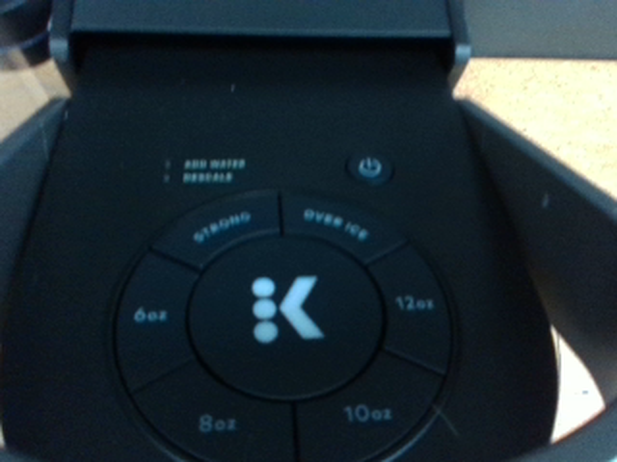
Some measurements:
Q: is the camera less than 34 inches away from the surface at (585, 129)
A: yes
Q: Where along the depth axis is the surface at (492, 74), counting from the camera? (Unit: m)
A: 0.550 metres
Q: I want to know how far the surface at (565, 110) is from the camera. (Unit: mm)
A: 541 millimetres
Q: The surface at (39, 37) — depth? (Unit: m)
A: 0.195 metres
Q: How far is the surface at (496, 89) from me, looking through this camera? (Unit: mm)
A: 544 millimetres
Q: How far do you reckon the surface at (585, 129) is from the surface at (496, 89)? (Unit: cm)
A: 8.6 centimetres
